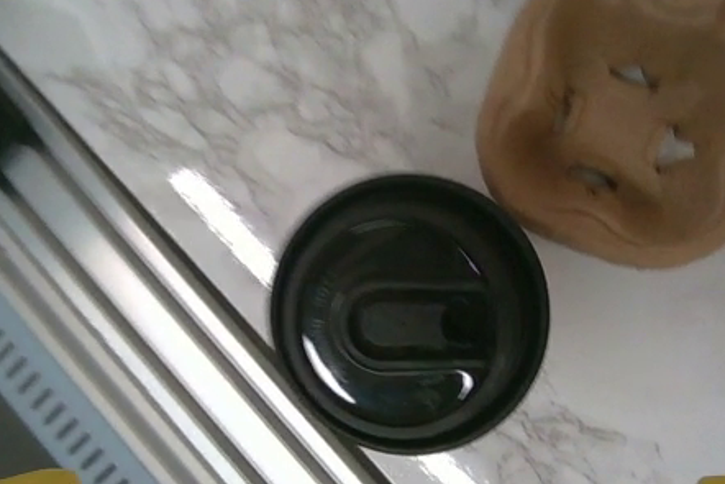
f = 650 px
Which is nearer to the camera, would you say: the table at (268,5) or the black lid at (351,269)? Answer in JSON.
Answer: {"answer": "black lid"}
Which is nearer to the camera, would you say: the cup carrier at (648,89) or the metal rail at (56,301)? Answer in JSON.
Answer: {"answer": "cup carrier"}
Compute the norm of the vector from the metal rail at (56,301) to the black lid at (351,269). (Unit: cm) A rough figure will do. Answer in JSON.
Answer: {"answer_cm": 23}
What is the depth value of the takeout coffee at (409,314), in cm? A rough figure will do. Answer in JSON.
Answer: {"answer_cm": 19}
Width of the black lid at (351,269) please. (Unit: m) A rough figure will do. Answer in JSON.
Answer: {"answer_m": 0.09}
